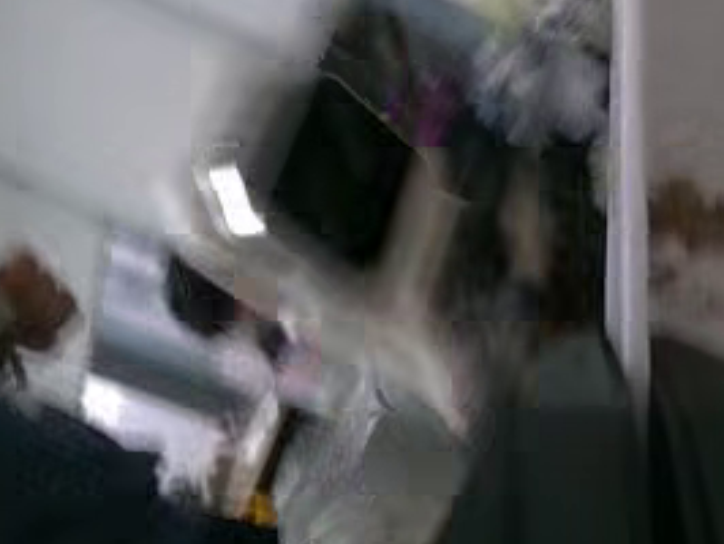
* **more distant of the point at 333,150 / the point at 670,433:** The point at 333,150
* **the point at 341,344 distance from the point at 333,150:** 0.052 m
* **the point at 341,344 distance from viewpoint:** 0.246 m
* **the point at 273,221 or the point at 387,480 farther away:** The point at 387,480
